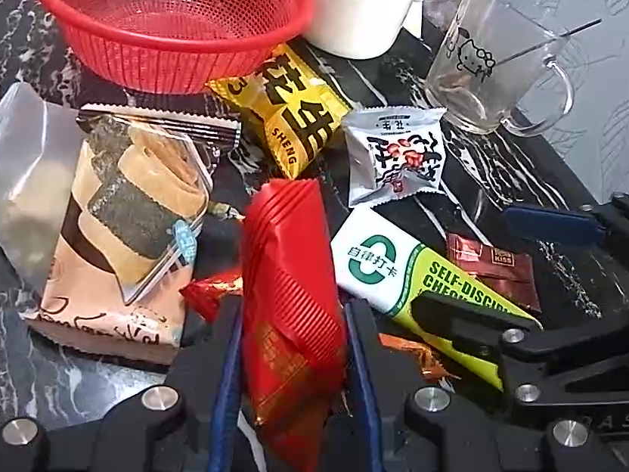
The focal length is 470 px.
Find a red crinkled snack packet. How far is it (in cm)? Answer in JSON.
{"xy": [289, 321], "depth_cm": 8.9}
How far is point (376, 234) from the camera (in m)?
0.20
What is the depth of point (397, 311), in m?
0.19
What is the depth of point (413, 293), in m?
0.19
